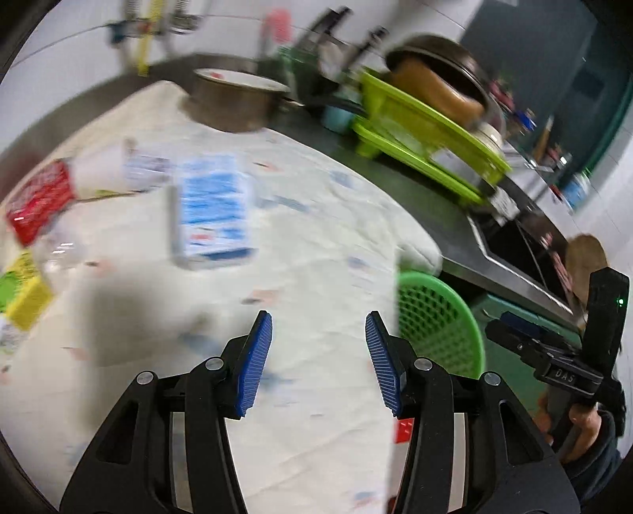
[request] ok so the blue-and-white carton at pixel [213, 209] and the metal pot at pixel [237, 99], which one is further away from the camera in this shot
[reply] metal pot
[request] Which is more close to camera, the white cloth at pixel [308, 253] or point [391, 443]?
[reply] point [391, 443]
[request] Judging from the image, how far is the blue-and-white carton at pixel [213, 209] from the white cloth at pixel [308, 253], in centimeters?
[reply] 11.8
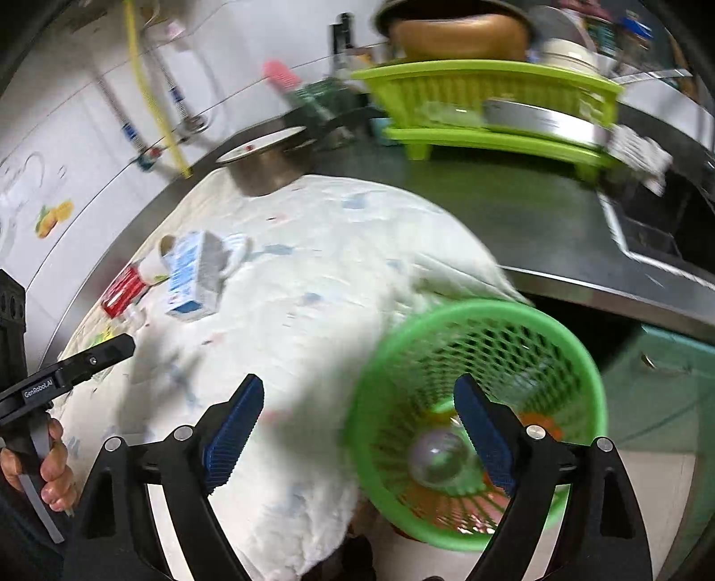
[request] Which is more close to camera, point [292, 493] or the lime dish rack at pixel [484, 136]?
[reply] point [292, 493]
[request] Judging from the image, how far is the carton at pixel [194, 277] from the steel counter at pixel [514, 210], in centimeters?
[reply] 39.8
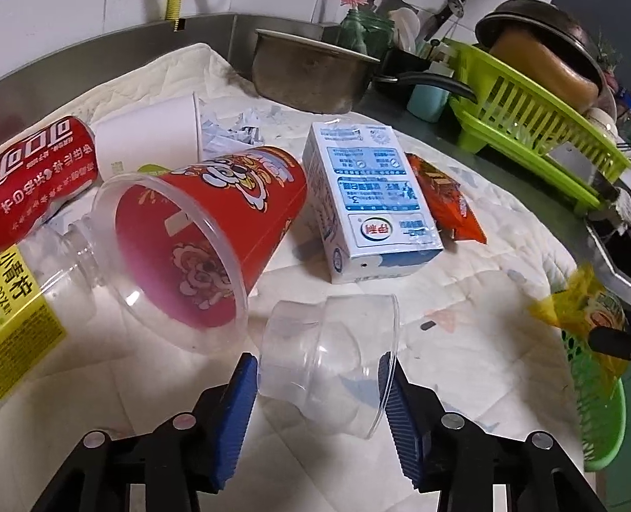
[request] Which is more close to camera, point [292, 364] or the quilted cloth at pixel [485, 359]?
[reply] point [292, 364]
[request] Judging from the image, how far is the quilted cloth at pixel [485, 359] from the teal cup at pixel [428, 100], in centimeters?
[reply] 50.5
